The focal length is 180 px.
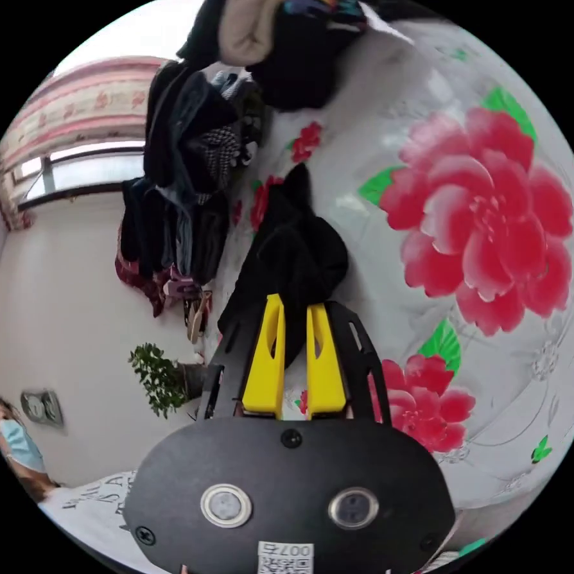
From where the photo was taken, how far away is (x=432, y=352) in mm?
120

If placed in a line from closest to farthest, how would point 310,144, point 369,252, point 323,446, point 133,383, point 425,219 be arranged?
point 323,446
point 425,219
point 369,252
point 310,144
point 133,383

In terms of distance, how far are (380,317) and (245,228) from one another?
0.379m

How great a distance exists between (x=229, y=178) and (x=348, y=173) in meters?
0.401

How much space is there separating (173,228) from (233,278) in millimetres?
302

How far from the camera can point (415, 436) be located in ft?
0.379

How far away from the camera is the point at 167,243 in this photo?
21.89 inches

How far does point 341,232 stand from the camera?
20.4cm

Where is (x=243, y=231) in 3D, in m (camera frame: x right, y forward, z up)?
(-0.114, 0.452, 0.146)

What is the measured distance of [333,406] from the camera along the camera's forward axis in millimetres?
55

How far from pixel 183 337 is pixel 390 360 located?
1.361 meters

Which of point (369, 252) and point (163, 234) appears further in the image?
point (163, 234)

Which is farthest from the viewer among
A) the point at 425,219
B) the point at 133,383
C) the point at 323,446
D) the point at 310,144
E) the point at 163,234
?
the point at 133,383

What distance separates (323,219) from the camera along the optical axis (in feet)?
0.719

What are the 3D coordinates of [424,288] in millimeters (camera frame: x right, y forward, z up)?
(118, 129, 0)

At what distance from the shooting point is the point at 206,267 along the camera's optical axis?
644 millimetres

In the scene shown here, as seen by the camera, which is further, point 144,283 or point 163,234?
point 144,283

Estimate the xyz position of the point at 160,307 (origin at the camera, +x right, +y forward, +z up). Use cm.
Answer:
(-91.8, 111.5, -13.8)

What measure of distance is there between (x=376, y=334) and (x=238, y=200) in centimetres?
49.2

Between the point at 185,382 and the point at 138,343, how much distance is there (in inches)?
25.09

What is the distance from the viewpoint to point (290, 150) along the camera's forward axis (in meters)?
0.277

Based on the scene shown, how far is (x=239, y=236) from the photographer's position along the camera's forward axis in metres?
0.473

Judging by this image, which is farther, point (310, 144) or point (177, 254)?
point (177, 254)
